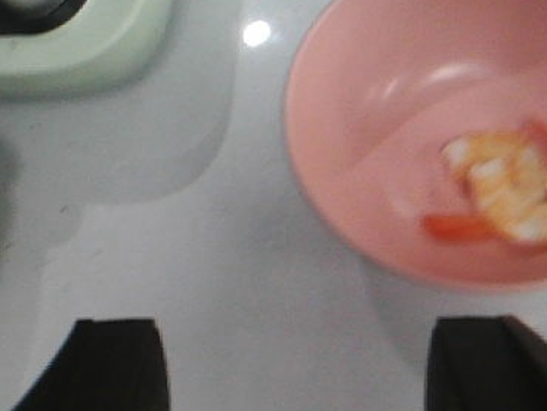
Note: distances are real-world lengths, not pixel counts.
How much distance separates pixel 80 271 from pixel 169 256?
0.042 meters

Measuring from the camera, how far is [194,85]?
1.125 ft

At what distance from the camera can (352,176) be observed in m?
0.287

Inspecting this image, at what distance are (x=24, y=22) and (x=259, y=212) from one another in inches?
4.92

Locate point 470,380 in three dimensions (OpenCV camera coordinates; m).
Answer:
(0.025, 0.022, 0.095)

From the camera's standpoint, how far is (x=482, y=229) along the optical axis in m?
0.273

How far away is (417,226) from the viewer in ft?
0.936

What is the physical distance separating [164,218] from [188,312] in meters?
0.044

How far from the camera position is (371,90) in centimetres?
29.6

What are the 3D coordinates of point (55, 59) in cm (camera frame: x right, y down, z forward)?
(-8.8, -5.9, 29.2)

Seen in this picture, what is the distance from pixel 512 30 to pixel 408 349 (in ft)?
0.432

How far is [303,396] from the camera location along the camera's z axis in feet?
0.956

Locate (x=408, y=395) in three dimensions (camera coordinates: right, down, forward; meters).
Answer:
(0.052, 0.073, 0.283)

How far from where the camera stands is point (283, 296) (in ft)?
1.000

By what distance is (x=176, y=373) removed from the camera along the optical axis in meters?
0.305

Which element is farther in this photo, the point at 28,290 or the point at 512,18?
the point at 28,290

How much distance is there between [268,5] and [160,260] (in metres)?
0.132

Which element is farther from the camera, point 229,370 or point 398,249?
point 229,370

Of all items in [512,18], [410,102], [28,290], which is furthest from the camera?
[28,290]

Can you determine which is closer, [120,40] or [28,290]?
[120,40]

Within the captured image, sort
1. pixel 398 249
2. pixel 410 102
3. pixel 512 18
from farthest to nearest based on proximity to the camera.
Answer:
pixel 410 102 → pixel 512 18 → pixel 398 249

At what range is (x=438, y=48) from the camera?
0.295m

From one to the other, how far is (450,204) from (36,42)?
179mm
